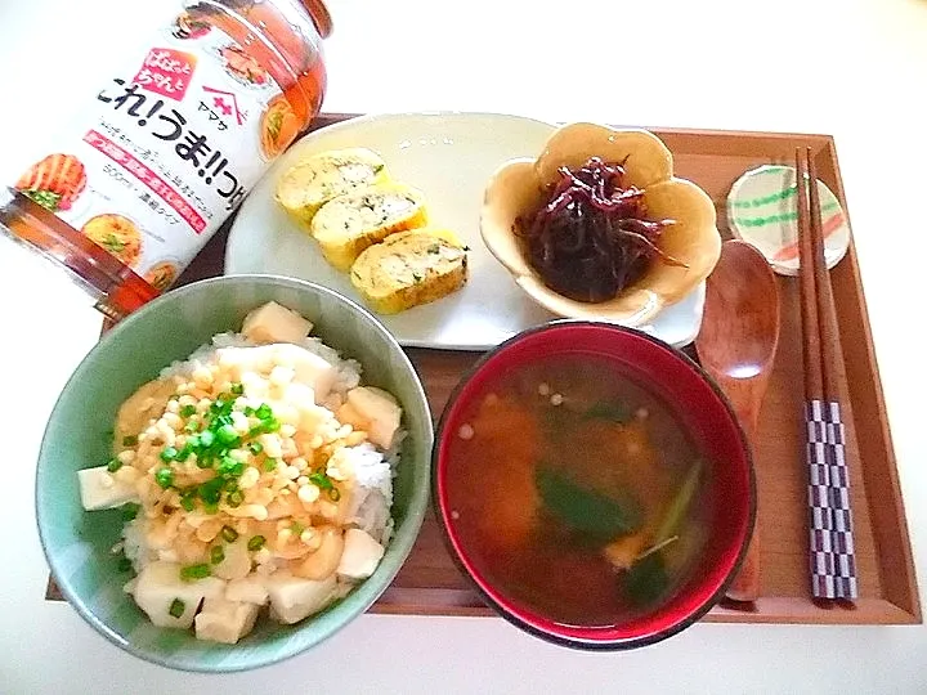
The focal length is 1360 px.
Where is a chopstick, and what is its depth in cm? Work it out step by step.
Location: (823, 403)
Edges: (807, 148), (834, 596)
Span in pixels = √((834 - 807)² + (596 - 148)²) = 449 px
Physical span ≈ 19.3 cm
Distance from the camera = focal length × physical span / span in pixels = 1360 × 19.3 / 449 = 58.5 cm
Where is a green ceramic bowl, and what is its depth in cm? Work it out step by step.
Location: (90, 445)
Edges: (71, 604), (361, 310)
Span in pixels = √((361 - 71)² + (604 - 310)²) = 413 px
Physical span ≈ 16.1 cm
Distance from the camera = focal length × physical span / span in pixels = 1360 × 16.1 / 413 = 53.0 cm
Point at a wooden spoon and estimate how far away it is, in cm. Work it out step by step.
Location: (742, 354)
Edges: (739, 241), (747, 599)
Span in pixels = √((747 - 739)² + (599 - 241)²) = 358 px
Physical span ≈ 15.8 cm
Distance from the camera = focal length × physical span / span in pixels = 1360 × 15.8 / 358 = 60.0 cm
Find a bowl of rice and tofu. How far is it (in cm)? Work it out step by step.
Location: (233, 472)
Edges: (86, 619), (380, 326)
Span in pixels = √((380 - 86)² + (619 - 326)²) = 415 px
Physical span ≈ 15.9 cm
Distance from the camera = focal length × physical span / span in pixels = 1360 × 15.9 / 415 = 52.1 cm
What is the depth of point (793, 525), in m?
0.575
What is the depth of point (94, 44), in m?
0.720
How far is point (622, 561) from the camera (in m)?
0.529
